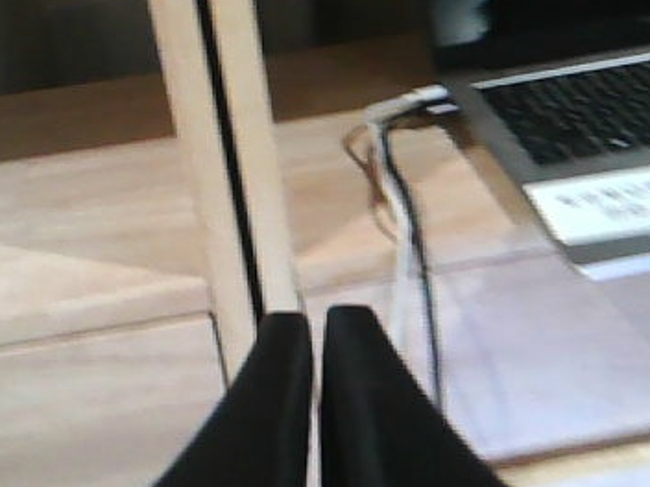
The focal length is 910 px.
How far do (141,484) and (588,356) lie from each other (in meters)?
0.249

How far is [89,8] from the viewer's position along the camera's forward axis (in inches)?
29.22

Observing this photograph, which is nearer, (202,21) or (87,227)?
(202,21)

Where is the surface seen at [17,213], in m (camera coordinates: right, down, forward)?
(-0.176, -0.018, 0.523)

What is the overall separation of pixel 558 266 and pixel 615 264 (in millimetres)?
63

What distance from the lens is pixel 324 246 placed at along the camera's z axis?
0.458 m

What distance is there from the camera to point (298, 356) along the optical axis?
10.3 centimetres

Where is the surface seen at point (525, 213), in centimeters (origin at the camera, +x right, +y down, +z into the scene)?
(10.1, -1.5, 46.1)

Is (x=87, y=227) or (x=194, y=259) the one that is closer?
(x=194, y=259)

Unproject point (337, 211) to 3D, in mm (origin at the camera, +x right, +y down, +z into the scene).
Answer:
(6, -17, 484)

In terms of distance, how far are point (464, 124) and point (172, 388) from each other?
23.5 centimetres

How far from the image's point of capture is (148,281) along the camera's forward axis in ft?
1.462

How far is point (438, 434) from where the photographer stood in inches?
3.46

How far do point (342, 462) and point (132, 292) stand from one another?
364mm

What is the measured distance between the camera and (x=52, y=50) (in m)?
0.755

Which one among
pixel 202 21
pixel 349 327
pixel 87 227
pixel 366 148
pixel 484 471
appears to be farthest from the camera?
pixel 366 148

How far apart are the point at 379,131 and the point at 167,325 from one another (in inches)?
6.77

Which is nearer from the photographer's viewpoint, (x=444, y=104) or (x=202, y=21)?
(x=202, y=21)

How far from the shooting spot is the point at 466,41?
59.3 centimetres

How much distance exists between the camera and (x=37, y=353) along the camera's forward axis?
1.478 feet

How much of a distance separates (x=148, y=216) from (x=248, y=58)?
14.0 cm

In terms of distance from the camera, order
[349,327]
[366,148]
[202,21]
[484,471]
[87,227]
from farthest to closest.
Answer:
[366,148] → [87,227] → [202,21] → [349,327] → [484,471]

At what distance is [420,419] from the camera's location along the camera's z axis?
0.090 m
